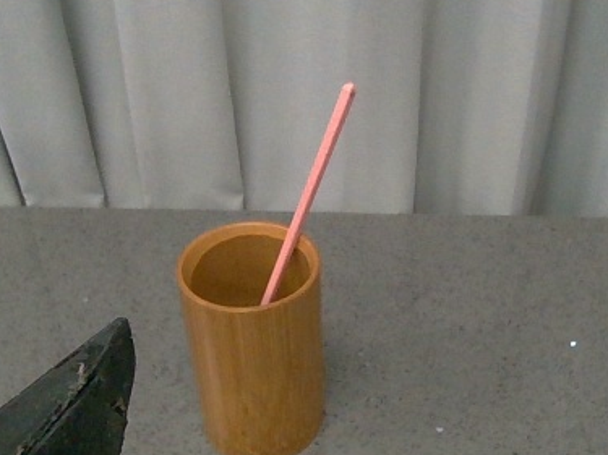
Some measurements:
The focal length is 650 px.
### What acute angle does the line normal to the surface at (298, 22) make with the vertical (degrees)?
89

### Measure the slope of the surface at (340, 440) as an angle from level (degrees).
0

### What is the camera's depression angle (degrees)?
35

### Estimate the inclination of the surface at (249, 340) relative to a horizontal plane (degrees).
89

